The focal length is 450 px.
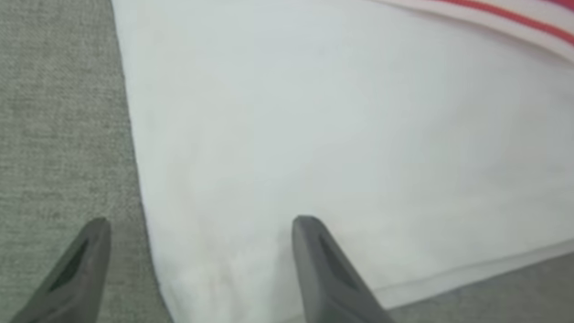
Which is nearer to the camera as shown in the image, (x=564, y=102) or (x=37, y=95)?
(x=37, y=95)

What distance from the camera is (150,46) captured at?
0.414 ft

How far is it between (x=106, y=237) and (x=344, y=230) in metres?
0.06

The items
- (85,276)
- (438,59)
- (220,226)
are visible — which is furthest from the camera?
(438,59)

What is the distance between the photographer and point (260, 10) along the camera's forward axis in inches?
5.52

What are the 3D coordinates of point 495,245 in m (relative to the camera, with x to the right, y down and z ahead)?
(0.055, 0.023, 0.129)

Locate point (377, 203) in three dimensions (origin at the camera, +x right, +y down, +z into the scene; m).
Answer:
(0.024, 0.012, 0.127)

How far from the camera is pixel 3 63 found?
113mm

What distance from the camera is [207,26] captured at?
0.436 ft

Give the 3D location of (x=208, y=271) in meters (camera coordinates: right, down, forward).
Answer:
(-0.018, 0.026, 0.103)

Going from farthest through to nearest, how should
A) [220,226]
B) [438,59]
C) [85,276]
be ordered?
[438,59]
[220,226]
[85,276]

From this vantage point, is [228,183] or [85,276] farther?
[228,183]

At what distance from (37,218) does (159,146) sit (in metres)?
0.04

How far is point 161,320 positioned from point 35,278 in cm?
3.1

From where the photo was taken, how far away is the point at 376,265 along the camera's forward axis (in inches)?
4.64

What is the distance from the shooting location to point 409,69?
14.6cm

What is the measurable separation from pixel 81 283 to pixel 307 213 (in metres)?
0.06

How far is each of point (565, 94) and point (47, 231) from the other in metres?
0.15

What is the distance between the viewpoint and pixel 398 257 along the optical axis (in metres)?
0.12

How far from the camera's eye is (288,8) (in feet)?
0.47

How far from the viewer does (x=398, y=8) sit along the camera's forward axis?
0.500 ft

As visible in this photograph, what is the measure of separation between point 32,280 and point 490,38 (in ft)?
0.48

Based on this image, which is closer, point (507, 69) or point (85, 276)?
point (85, 276)
